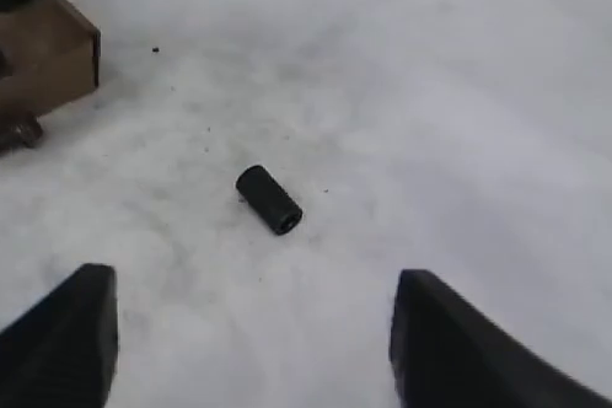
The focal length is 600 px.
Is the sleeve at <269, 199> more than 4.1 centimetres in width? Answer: No
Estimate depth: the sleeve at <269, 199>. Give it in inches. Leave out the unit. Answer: 11.8
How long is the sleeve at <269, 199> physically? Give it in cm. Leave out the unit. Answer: 3.9
